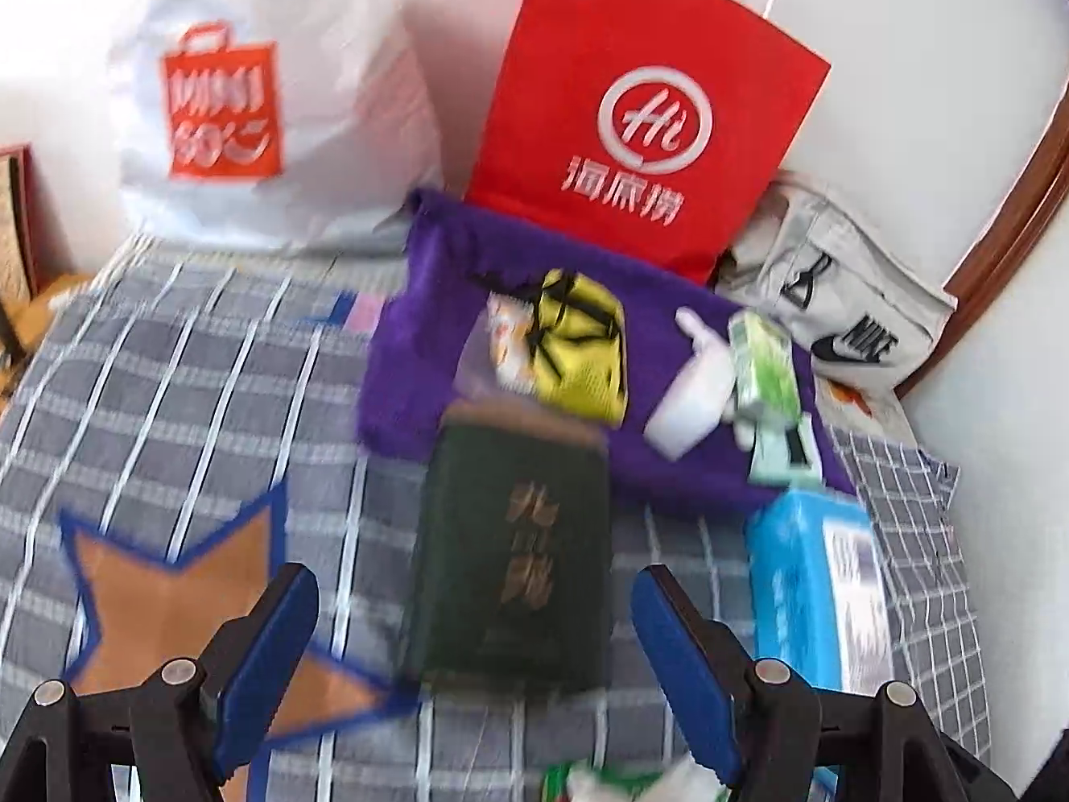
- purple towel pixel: (402, 357)
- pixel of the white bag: (273, 84)
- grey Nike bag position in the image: (838, 301)
